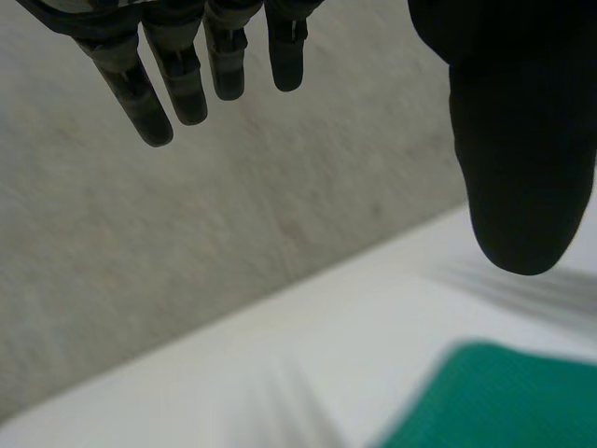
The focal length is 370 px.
Query: the depth at the point at x=191, y=235? No need to be exact.
Result: Approximately 65 cm.
Query: Quick one: depth of the point at x=75, y=331? No need to be exact.
Result: Approximately 62 cm.
Query: Say whether the point at x=79, y=292 is located less than 50 cm from the camera that shot this. Return a boolean.
Result: False
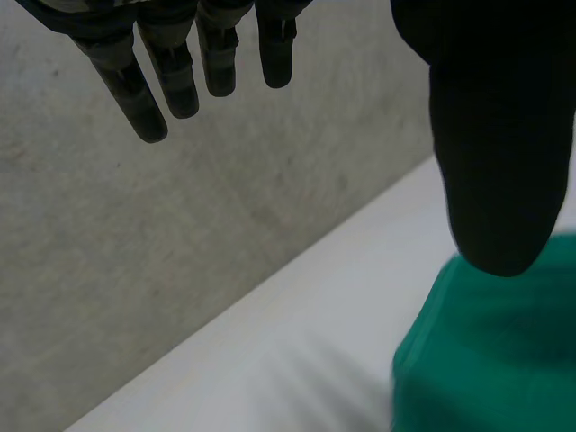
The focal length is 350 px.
Query: the depth at the point at x=183, y=157? No need to be exact.
Result: Approximately 63 cm.
Query: Quick one: depth of the point at x=288, y=204? No need to be exact.
Result: Approximately 69 cm.
Query: Say whether the point at x=101, y=294 is located less than 110 cm from the camera that shot this. Return a boolean.
Result: True
